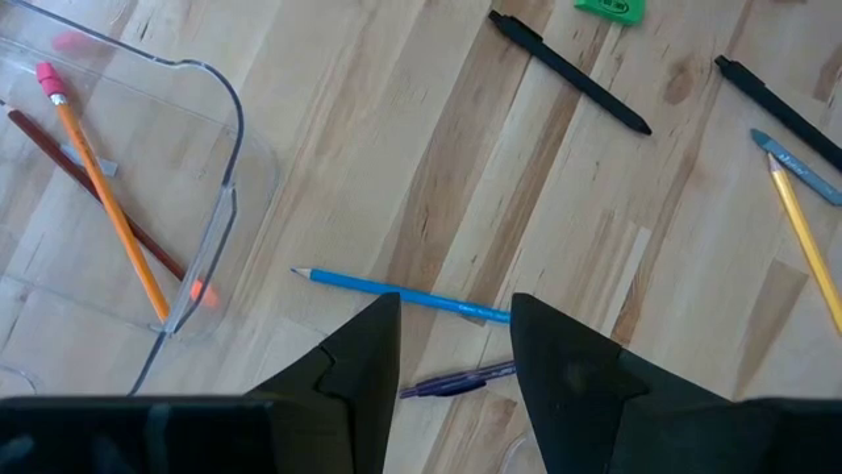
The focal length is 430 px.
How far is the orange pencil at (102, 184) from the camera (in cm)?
28.8
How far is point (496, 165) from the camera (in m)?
0.31
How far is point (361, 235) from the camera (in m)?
0.30
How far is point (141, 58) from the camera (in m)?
0.29
